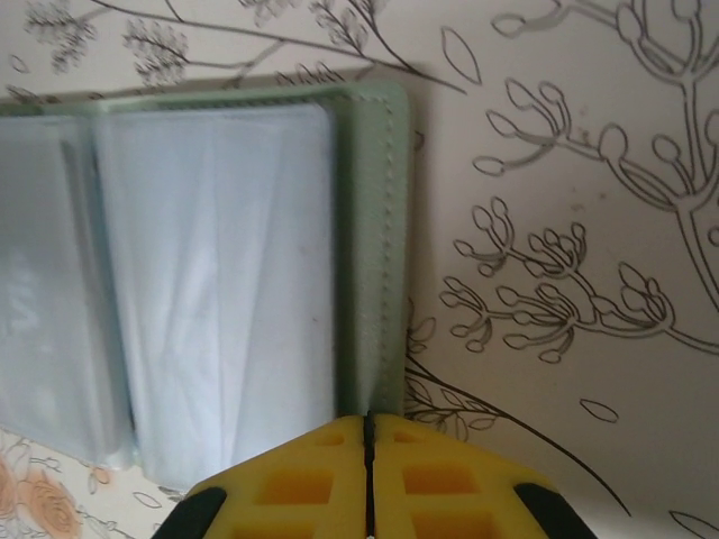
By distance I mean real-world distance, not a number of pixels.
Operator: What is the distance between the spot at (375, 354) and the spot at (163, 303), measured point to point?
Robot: 5.3 centimetres
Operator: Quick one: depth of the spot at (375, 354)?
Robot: 9.2 centimetres
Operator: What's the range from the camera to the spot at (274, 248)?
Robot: 8.8 centimetres
